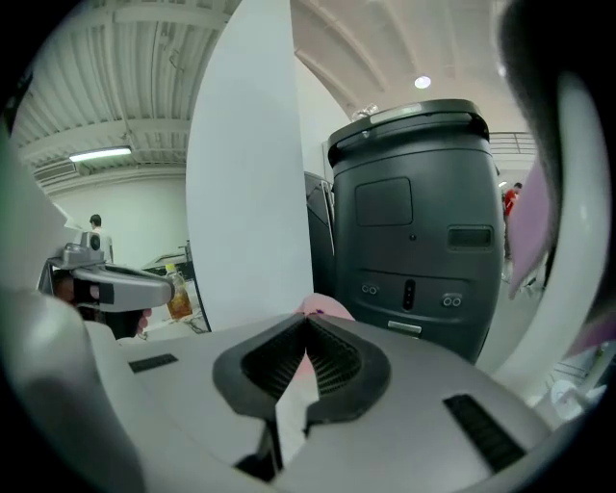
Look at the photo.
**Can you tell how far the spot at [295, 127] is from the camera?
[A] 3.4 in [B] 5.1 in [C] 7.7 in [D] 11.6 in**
D

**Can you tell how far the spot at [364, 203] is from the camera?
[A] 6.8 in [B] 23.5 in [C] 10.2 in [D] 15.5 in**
D

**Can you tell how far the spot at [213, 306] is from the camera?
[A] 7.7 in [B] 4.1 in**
A

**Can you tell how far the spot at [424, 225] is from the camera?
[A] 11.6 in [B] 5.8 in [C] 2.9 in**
A

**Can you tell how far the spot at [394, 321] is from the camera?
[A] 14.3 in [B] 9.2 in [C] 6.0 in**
A

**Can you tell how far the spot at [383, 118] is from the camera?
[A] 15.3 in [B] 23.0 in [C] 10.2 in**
C

